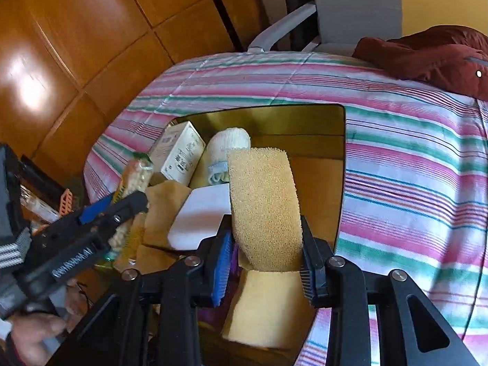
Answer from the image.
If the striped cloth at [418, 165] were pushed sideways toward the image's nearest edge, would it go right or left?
right

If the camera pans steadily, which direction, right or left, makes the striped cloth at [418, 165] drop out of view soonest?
left

